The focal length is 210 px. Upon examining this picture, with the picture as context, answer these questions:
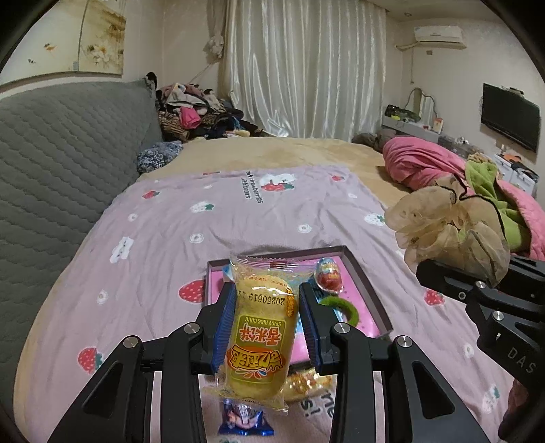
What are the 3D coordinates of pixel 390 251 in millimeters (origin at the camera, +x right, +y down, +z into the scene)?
(308, 45, 472)

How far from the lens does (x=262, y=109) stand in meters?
2.085

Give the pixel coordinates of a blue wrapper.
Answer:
[244, 420]

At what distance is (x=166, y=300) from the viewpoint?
35.8 cm

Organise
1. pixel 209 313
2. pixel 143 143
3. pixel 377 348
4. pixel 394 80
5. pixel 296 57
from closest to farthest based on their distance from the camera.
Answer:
pixel 377 348 < pixel 209 313 < pixel 143 143 < pixel 296 57 < pixel 394 80

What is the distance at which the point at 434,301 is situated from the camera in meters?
0.338

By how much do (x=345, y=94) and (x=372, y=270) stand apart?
2.712 metres

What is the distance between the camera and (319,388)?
230 mm

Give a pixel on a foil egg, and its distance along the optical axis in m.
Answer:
(328, 275), 0.371 m

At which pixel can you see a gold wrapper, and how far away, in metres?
(307,383), 0.237 metres

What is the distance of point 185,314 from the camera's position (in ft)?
1.120

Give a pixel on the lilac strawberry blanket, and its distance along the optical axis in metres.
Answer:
[164, 245], 0.472 metres

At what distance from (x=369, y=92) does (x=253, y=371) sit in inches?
128.56

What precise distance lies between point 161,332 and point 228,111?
2.023m

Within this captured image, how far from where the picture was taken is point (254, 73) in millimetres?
1854

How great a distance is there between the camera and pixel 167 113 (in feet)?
4.495

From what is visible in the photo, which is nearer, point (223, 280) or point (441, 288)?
point (441, 288)

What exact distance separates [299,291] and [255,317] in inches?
1.17

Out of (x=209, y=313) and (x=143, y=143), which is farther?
(x=143, y=143)

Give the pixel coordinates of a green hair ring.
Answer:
[341,307]

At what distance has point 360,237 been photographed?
1.691ft

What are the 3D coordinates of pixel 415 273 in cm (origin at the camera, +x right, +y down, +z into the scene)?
(9.8, 2.7, 11.5)

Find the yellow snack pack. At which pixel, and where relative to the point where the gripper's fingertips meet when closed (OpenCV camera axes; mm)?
(261, 336), offset (-4, 20, -27)
